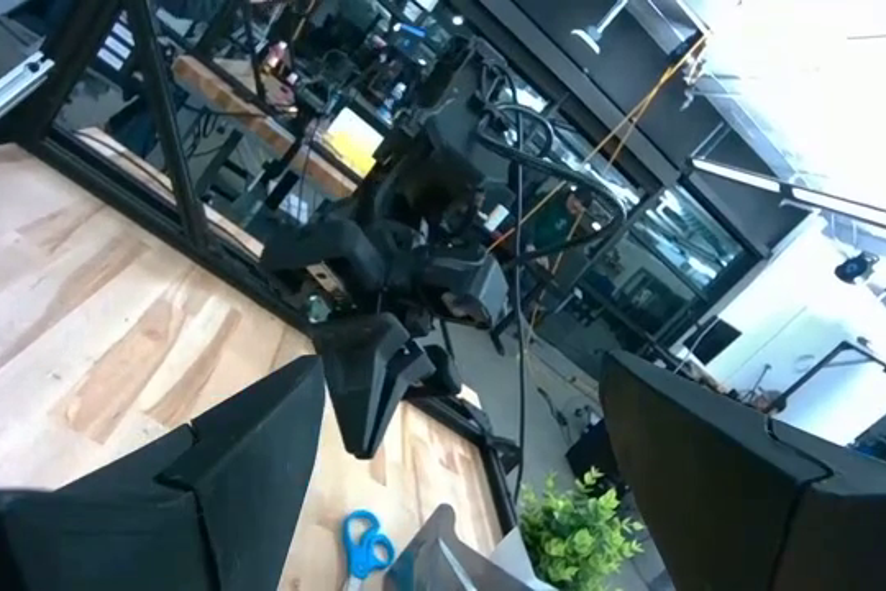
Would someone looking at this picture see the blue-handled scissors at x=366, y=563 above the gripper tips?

No

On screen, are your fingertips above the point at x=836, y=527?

Yes

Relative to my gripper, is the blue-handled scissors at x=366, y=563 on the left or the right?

Left

